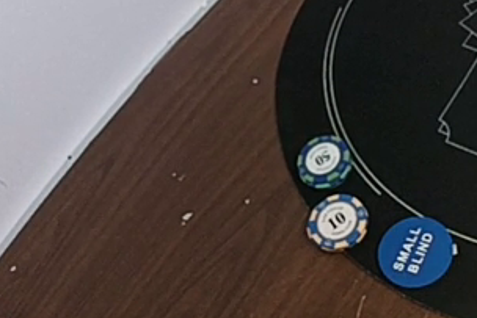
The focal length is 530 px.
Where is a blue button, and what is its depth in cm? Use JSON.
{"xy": [415, 248], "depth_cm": 32.5}
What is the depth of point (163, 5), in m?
0.569
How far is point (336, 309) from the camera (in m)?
0.325
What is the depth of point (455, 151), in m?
0.357
